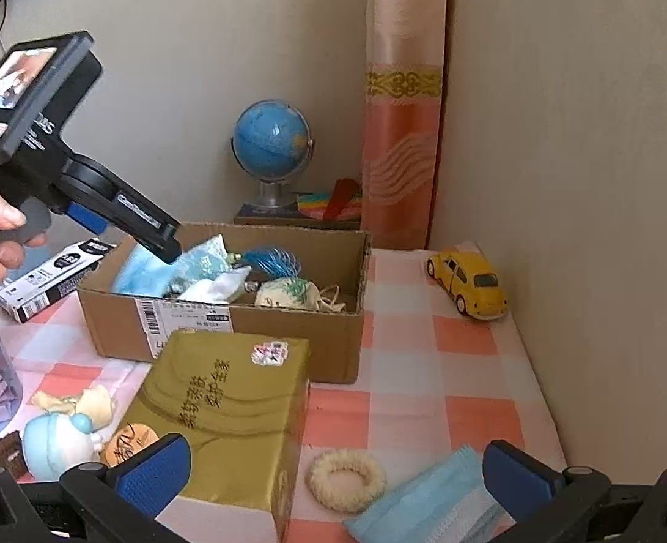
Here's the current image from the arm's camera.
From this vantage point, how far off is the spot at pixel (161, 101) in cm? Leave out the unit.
123.7
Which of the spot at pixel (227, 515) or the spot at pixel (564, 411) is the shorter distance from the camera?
spot at pixel (227, 515)
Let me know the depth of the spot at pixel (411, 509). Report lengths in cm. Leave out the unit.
20.6
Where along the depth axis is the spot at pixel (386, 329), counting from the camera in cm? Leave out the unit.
40.2
